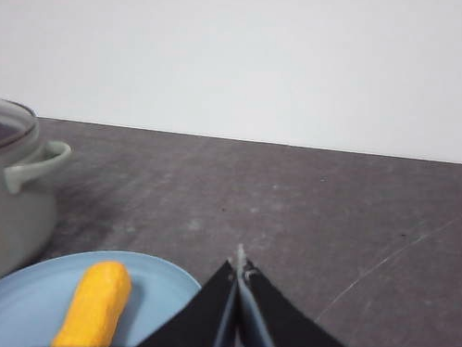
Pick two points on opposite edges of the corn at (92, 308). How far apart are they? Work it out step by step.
Actual span ≈ 3.8 cm
Opposite edges: (72, 299), (117, 320)
Span in pixels = √((117 − 72)² + (320 − 299)²) = 50 px
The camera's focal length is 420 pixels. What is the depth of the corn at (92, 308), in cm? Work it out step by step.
Distance = focal length × actual span ÷ span in pixels = 420 × 3.8 ÷ 50 = 31.9 cm
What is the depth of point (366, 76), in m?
0.69
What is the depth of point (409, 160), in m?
0.73
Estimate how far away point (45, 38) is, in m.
0.79
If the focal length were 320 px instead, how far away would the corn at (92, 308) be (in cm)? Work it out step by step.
Distance = focal length × actual span ÷ span in pixels = 320 × 3.8 ÷ 50 = 24.3 cm
